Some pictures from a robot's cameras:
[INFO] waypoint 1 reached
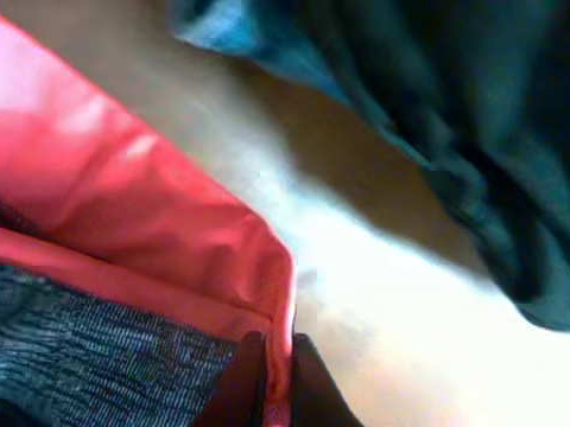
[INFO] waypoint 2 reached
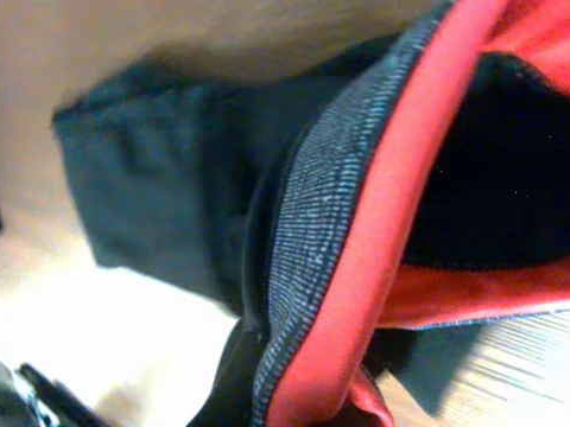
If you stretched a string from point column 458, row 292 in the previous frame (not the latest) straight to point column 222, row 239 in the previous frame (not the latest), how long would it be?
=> 16.7 cm
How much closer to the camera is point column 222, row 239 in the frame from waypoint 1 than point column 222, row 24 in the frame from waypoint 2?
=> 8.5 cm
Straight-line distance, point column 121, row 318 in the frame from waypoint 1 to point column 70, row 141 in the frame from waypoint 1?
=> 6.3 cm
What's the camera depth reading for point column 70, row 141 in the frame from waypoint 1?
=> 11.9 cm
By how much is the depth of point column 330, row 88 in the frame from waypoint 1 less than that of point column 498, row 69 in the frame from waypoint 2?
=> 2.0 cm
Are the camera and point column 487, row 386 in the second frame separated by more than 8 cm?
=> Yes
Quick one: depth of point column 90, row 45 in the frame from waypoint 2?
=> 30.0 cm
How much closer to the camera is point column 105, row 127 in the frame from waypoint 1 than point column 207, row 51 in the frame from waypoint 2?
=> 11.5 cm
